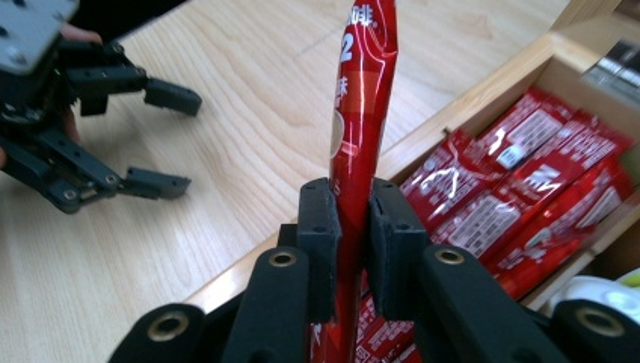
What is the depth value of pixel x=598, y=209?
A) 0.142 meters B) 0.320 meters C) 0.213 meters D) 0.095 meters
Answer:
A
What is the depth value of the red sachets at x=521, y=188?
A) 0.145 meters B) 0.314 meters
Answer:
A
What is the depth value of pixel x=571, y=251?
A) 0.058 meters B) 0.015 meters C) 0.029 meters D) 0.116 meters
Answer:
D
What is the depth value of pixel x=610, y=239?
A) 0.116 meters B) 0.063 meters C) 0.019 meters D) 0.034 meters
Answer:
A
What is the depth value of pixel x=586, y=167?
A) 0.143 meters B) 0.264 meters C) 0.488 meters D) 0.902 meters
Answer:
A
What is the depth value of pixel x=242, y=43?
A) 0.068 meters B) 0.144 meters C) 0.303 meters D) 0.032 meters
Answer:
C
